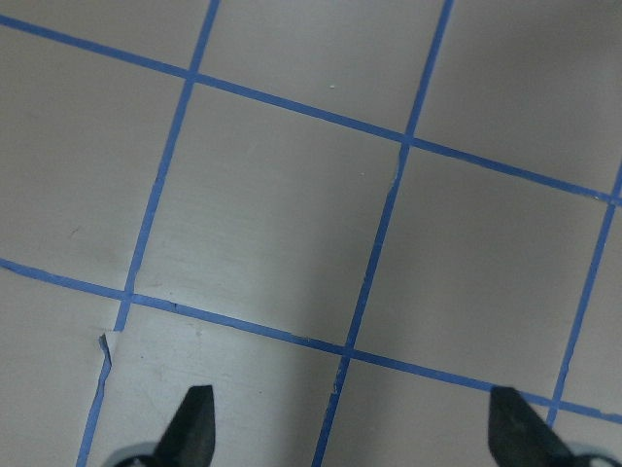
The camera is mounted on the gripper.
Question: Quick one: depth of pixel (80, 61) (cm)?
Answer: 46.8 centimeters

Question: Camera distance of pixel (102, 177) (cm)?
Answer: 47.1 centimeters

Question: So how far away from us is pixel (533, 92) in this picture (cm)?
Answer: 49.6 centimeters

